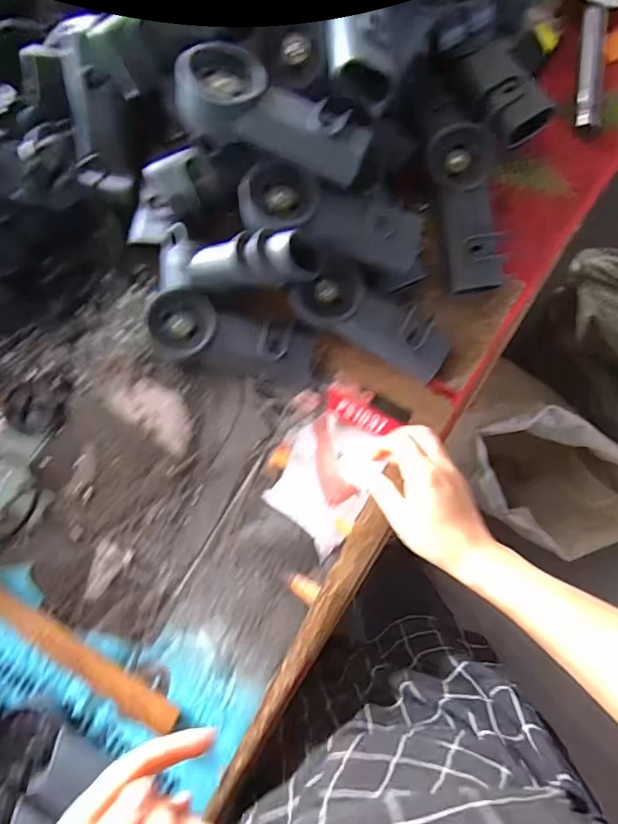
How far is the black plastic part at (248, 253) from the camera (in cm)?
45.2
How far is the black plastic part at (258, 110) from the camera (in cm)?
41.1
